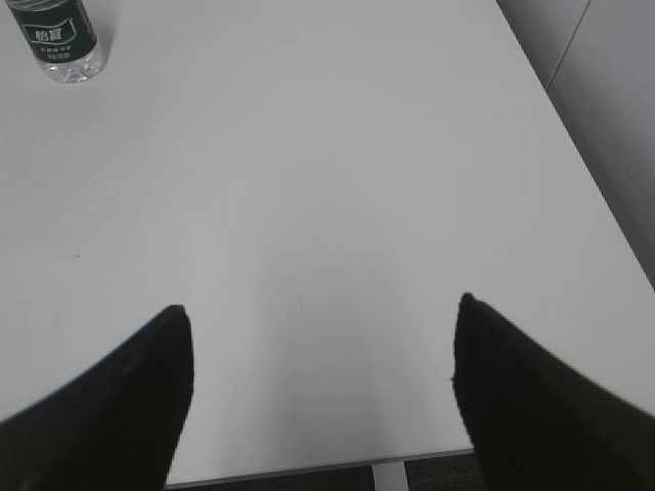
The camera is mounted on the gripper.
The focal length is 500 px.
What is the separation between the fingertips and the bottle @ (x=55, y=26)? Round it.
45 cm

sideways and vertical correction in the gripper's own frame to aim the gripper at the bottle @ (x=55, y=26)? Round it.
left: 23 cm, then up: 5 cm

